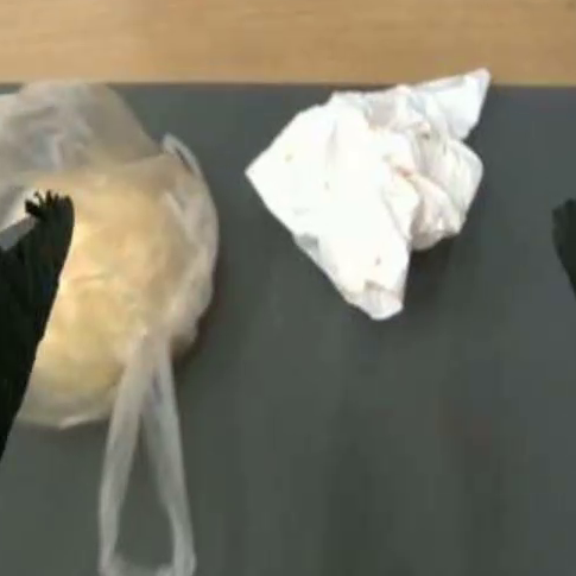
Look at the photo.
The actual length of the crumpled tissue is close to 11.7 cm.
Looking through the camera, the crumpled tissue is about 21.2 cm away.
